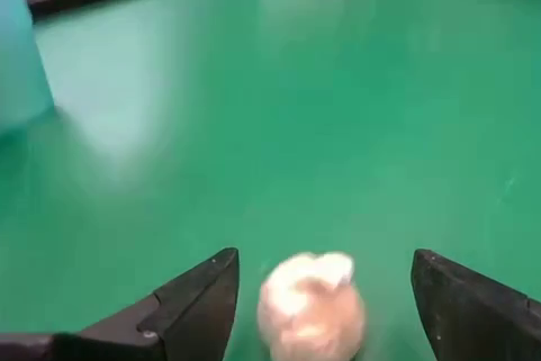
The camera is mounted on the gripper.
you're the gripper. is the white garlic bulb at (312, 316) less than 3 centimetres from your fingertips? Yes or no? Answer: yes
